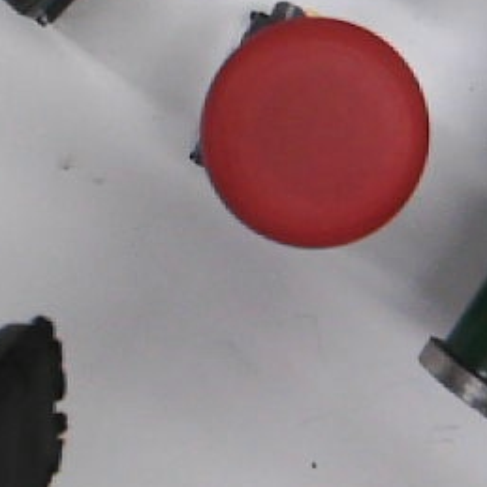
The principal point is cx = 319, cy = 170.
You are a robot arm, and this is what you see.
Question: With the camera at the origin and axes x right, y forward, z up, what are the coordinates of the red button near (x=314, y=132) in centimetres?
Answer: (-0.1, 15.0, 0.6)

